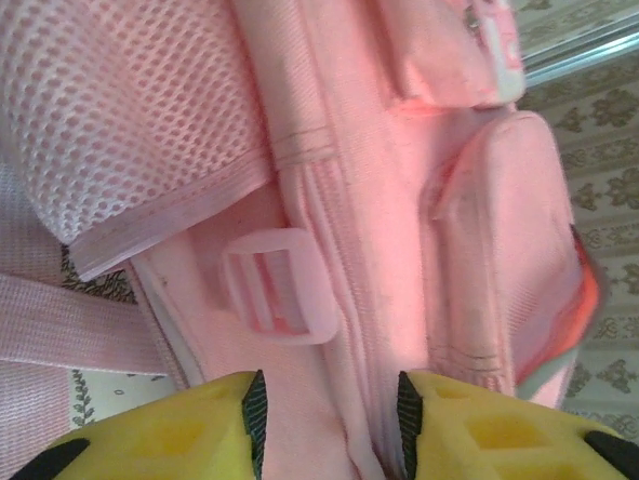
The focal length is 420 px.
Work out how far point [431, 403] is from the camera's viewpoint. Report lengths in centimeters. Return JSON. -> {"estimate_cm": 7.5}
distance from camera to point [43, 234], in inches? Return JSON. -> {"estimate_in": 5.7}
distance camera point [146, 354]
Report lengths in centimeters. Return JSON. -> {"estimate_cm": 16.5}
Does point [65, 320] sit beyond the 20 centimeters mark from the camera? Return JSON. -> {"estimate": false}
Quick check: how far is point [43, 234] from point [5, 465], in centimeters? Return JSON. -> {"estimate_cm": 7.2}
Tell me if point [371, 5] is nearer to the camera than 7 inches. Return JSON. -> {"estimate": true}
